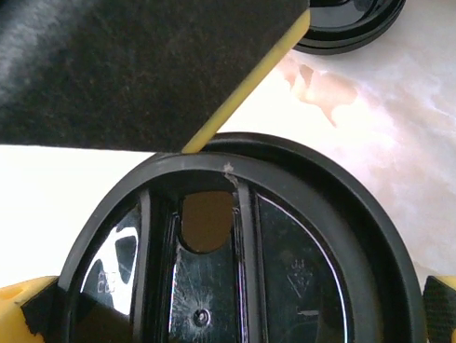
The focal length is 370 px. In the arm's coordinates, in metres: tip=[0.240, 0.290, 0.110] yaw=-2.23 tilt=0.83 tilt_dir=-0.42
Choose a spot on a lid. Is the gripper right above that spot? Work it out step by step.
Lid: at (219, 265)
Spot straight below the gripper: (249, 295)
Offset right in the image ≈ -0.004 m
Offset up in the image ≈ 0.007 m
Image right, in the arm's axes = (cos(yaw), sin(yaw)) = (cos(-2.23), sin(-2.23)) = (-0.612, -0.790)
Image up, in the arm's axes = (-sin(yaw), cos(yaw)) = (0.790, -0.612)
Move = offset right × image right + offset up × image up = -0.004 × (-0.612, -0.790) + 0.007 × (0.790, -0.612) = (0.008, -0.001) m
Goal = tip + move = (0.240, 0.290) + (0.008, -0.001) = (0.248, 0.289) m
Distance to move = √(0.008² + (-0.001)²) = 0.008 m
Lined up (within 0.02 m)? 0.008 < 0.02, so yes
